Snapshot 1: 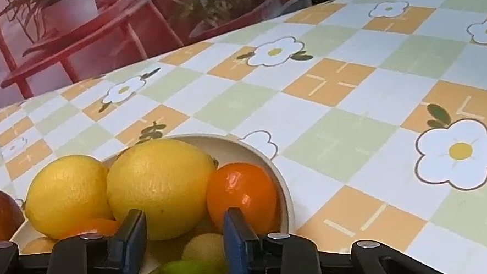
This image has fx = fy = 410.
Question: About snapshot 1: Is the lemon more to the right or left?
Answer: Left.

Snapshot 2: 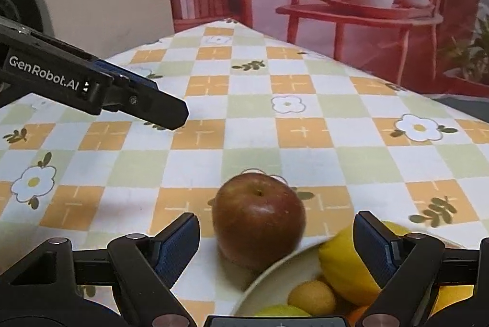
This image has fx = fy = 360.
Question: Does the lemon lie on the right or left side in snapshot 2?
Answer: Right.

